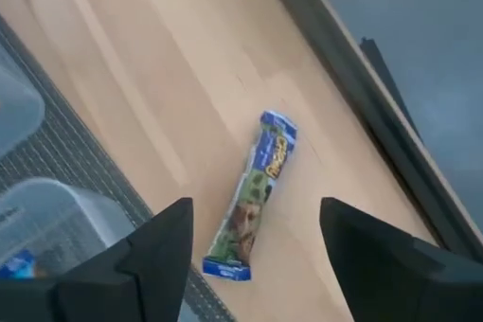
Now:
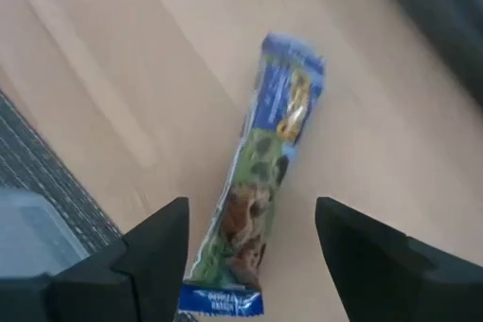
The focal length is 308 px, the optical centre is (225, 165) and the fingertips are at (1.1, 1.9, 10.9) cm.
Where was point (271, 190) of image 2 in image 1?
[260, 205]
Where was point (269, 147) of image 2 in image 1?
[261, 179]
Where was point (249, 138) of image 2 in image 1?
[250, 174]
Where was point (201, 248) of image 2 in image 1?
[216, 237]
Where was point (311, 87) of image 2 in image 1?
[287, 145]
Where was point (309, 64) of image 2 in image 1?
[287, 131]
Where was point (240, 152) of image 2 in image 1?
[243, 181]
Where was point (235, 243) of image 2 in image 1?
[237, 235]
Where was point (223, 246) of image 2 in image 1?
[231, 236]
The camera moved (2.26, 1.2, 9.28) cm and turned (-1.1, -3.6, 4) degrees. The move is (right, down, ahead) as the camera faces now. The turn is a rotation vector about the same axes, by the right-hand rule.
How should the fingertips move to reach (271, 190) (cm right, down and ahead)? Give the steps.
In image 1: (260, 205)
Lens distortion: small, but the parallax is too slight for a reliable depth
Depth ≈ 13.5 cm
Right of the camera = (x - centre x) · depth / focal length = (271 - 225) · 13.5 / 308 = 2.0 cm
Down from the camera = (y - centre y) · depth / focal length = (190 - 165) · 13.5 / 308 = 1.1 cm
Offset = (right, down, depth) - fingertips = (2.0, 1.1, 13.5) - (1.1, 1.9, 10.9) = (0.9, -0.8, 2.6) cm
Between the fingers? no
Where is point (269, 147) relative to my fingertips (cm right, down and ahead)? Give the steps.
In image 1: (261, 179)
Lens distortion: small
With the camera's turn undone = (261, 179) rotated by (1.1, 3.6, -4) degrees = (281, 170)
Shift in y = 170 - 147 = 23 px
Pixels from centre = 170 - 165 = 5 px
Depth = (focal length · move down - pixels from centre · move ahead) / shift = (308 · 1.2 - 5 · 9.28) / 23 = (369.6 - 46.4) / 23 = 323.2 / 23 = 14.1 cm
Right of the camera = (x - centre x) · depth / focal length = (269 - 225) · 14.1 / 308 = 2.0 cm
Down from the camera = (y - centre y) · depth / focal length = (147 - 165) · 14.1 / 308 = -0.8 cm
Offset = (right, down, depth) - fingertips = (2.0, -0.8, 14.1) - (1.1, 1.9, 10.9) = (0.9, -2.7, 3.2) cm
Between the fingers? no
